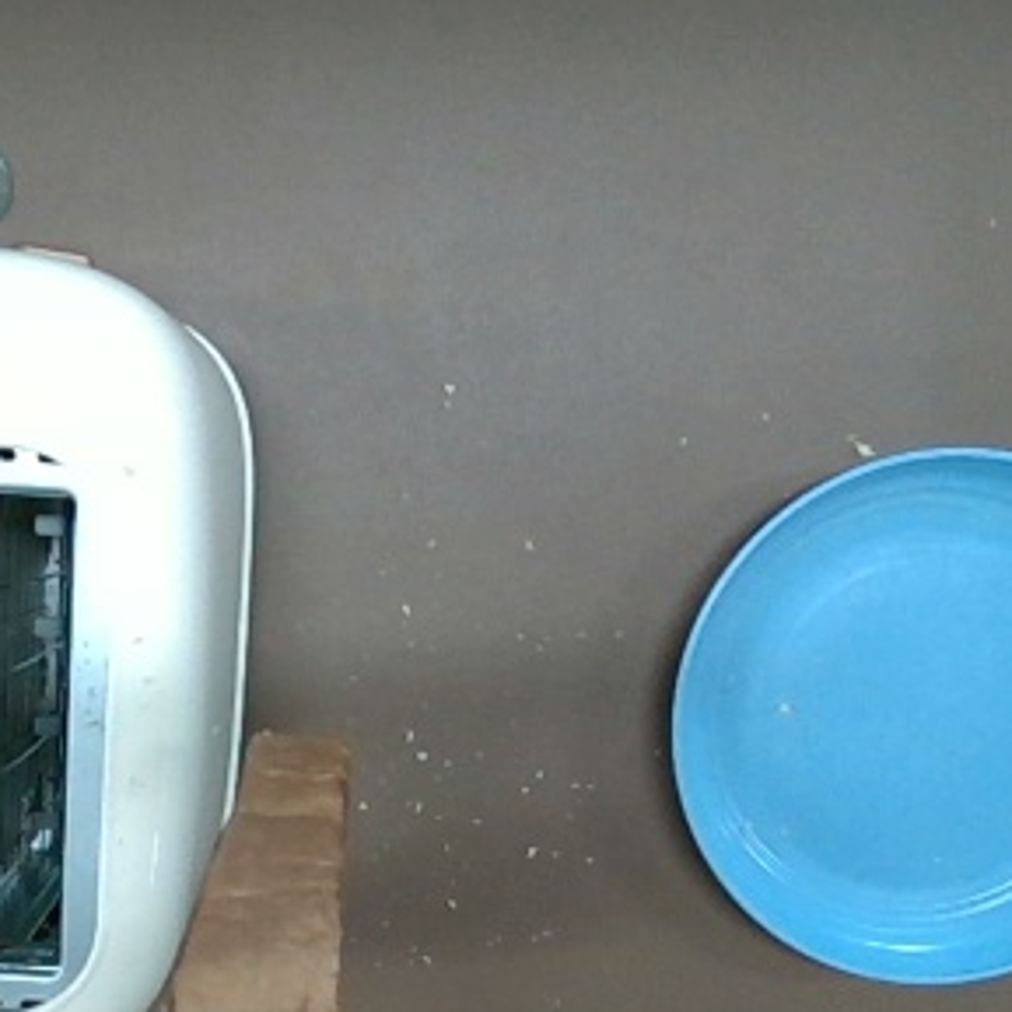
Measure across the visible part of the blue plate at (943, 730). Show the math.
Physical span ≈ 19.7 cm
Opposite edges: (945, 453), (945, 982)
Span in pixels = 982 - 453 = 529 px
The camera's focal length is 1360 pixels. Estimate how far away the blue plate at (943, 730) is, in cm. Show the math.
Distance from the camera = focal length * physical span / span in pixels = 1360 * 19.7 / 529 = 50.6 cm
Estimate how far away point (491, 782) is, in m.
0.52
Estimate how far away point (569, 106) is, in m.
0.48
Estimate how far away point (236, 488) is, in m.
0.40
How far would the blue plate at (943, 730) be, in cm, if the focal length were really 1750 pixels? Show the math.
Distance from the camera = focal length * physical span / span in pixels = 1750 * 19.7 / 529 = 65.2 cm
